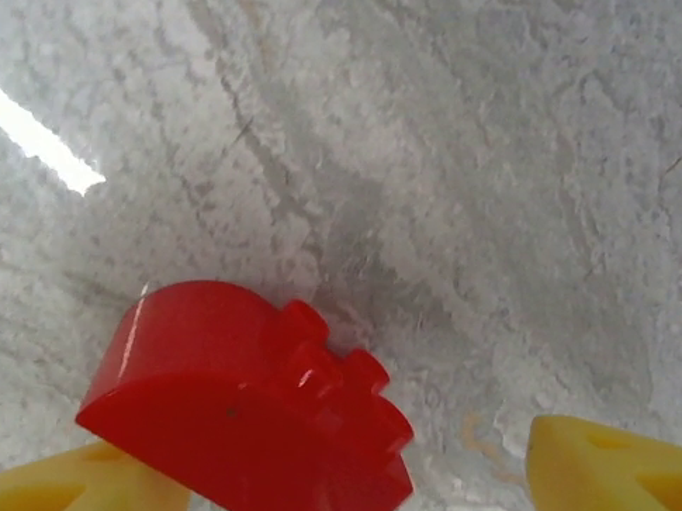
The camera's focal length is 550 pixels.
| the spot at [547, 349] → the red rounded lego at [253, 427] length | 3 in |
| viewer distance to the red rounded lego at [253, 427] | 3 in |
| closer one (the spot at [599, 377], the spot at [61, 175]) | the spot at [61, 175] |
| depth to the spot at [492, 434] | 5 in |
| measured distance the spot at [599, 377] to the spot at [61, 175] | 5 in |
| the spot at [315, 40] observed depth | 3 in |
